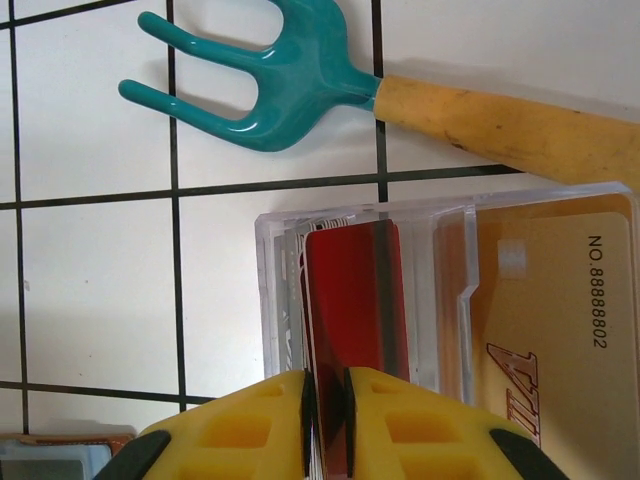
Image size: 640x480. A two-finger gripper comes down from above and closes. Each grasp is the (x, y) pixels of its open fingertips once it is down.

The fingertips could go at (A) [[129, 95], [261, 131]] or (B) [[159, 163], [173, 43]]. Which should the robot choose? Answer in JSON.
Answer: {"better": "A", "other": "blocked"}

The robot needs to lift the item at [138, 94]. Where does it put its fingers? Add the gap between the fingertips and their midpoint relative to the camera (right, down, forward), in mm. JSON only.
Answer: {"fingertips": [[153, 129], [168, 76]], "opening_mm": 26, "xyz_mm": [-75, -67, 186]}

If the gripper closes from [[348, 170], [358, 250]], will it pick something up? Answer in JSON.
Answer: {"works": true}

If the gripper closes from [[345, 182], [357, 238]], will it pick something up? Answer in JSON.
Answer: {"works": true}

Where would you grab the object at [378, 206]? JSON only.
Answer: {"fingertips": [[348, 180], [351, 240]]}

